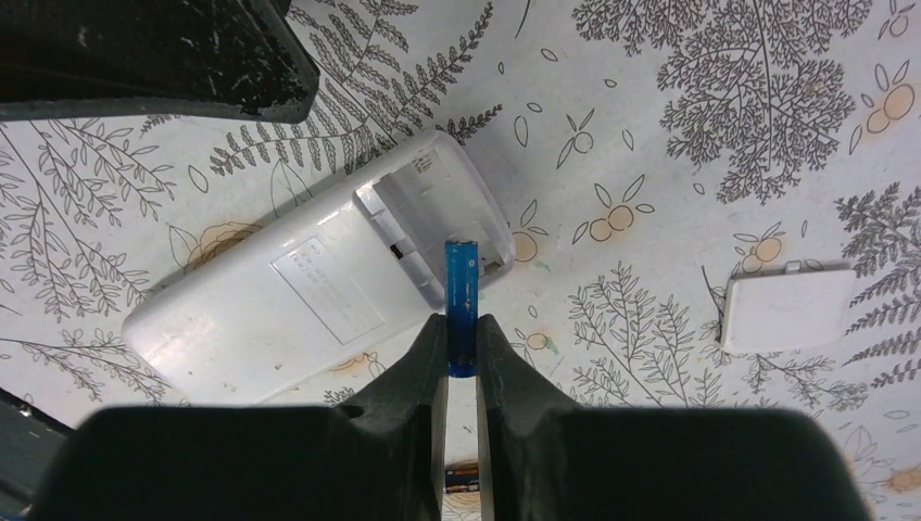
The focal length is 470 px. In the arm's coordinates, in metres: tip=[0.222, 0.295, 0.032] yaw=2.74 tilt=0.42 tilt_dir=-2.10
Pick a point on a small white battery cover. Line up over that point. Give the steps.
Small white battery cover: at (784, 308)
Where the gripper would land: (458, 281)
Offset right in the image: about 0.128 m
Offset up in the image: about -0.014 m
Image right, in the arm's axes = (cos(yaw), sin(yaw)) = (cos(2.74), sin(2.74)) = (-0.920, 0.391)
Image up, in the arm's axes = (-sin(yaw), cos(yaw)) = (-0.391, -0.920)
Move = offset right * image right + offset up * image up = 0.128 * (-0.920, 0.391) + (-0.014) * (-0.391, -0.920) = (-0.112, 0.063) m
Goal = tip + move = (0.222, 0.295) + (-0.112, 0.063) = (0.110, 0.358) m
Distance to move = sqrt((-0.112)^2 + 0.063^2) = 0.129 m
Already lined up (within 0.02 m)? 0.129 >= 0.02, so no
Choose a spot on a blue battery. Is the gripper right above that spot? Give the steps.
Blue battery: at (462, 257)
Where the gripper would land: (458, 281)
Offset right in the image: about 0.001 m
Offset up in the image: about 0.024 m
Image right, in the arm's axes = (cos(yaw), sin(yaw)) = (cos(2.74), sin(2.74)) = (-0.920, 0.391)
Image up, in the arm's axes = (-sin(yaw), cos(yaw)) = (-0.391, -0.920)
Move = offset right * image right + offset up * image up = 0.001 * (-0.920, 0.391) + 0.024 * (-0.391, -0.920) = (-0.010, -0.022) m
Goal = tip + move = (0.222, 0.295) + (-0.010, -0.022) = (0.212, 0.273) m
Distance to move = sqrt((-0.010)^2 + (-0.022)^2) = 0.024 m
Lined up (within 0.02 m)? 0.024 >= 0.02, so no
